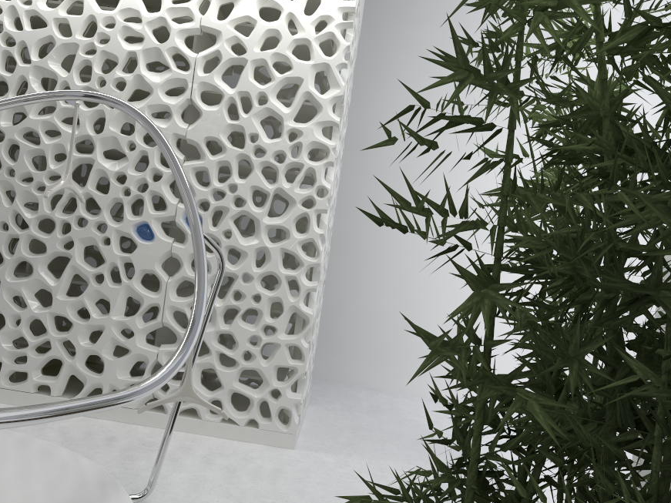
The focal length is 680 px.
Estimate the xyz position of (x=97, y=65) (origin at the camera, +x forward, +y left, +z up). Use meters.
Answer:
(4.56, 1.60, 1.25)

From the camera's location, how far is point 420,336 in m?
1.52

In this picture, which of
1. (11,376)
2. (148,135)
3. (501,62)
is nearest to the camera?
(11,376)

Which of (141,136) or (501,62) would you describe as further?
(501,62)

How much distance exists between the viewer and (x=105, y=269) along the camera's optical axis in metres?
4.55

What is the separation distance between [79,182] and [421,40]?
137 inches

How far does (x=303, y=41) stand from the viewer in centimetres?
452

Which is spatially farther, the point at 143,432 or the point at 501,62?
the point at 501,62

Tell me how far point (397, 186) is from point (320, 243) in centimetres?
237

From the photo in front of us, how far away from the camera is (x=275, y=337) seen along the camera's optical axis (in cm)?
452

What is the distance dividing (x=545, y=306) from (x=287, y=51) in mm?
3144

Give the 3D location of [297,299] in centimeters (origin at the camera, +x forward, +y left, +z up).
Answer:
(451, 25, -32)

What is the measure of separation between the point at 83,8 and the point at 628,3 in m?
4.05

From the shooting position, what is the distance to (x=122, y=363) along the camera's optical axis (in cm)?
456

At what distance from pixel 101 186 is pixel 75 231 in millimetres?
1233

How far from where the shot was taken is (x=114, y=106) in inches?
150

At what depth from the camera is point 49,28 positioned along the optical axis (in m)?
4.54

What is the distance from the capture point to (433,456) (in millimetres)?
1821

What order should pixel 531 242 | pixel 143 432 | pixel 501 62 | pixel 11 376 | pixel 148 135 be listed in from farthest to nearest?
1. pixel 501 62
2. pixel 148 135
3. pixel 11 376
4. pixel 143 432
5. pixel 531 242

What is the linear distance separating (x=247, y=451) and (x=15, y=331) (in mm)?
1803

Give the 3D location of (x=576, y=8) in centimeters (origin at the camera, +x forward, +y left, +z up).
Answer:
(129, -45, 45)

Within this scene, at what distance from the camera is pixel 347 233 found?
676cm

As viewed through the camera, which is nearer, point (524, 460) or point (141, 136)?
point (524, 460)
